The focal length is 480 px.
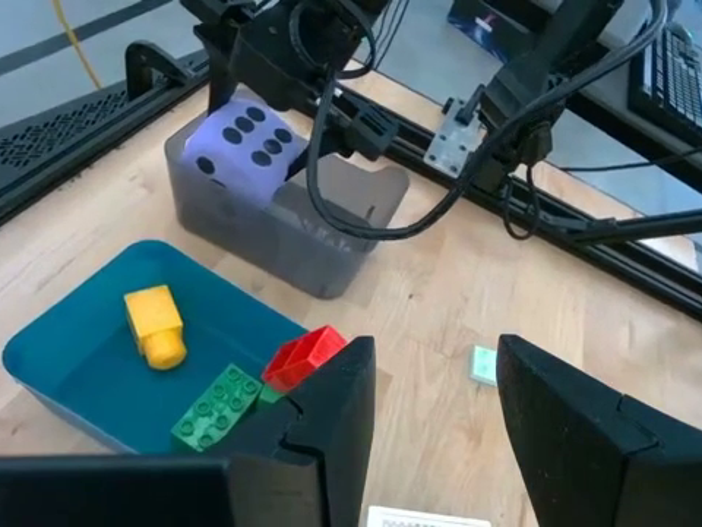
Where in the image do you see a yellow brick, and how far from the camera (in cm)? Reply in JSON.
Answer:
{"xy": [155, 325], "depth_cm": 35.5}

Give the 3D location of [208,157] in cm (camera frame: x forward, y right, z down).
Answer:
(38.4, -11.2, -8.4)

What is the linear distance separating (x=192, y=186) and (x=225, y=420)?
19.2 cm

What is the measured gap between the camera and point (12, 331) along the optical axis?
1.178 feet

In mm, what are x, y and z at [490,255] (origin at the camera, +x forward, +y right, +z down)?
(553, 167, -10)

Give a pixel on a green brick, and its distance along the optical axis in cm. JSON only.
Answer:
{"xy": [218, 407], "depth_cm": 34.2}

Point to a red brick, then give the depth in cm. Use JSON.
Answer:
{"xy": [306, 356], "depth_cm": 30.8}

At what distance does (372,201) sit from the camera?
1.611 ft

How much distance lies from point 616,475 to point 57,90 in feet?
6.687

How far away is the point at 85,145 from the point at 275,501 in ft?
1.635

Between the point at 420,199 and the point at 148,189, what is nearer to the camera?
the point at 148,189

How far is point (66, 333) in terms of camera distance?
0.328 meters

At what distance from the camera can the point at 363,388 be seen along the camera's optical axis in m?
0.084

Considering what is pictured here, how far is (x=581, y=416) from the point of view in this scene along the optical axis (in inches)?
2.53

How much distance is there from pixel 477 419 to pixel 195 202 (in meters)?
0.313

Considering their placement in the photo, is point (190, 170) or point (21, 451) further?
point (190, 170)

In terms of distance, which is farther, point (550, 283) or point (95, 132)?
point (550, 283)

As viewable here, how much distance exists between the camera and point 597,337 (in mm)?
519

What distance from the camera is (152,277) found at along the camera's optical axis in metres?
0.374

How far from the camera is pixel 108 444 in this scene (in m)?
0.301
